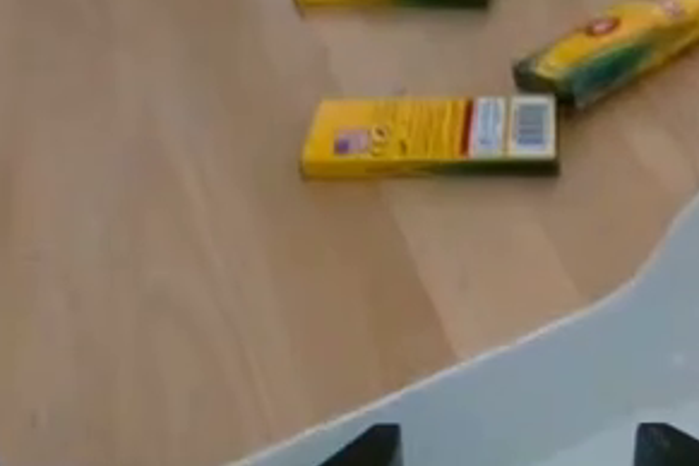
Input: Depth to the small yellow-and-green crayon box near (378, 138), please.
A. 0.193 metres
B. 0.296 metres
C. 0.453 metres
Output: B.
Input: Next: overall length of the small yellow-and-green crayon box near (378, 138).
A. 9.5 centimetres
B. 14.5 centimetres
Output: A.
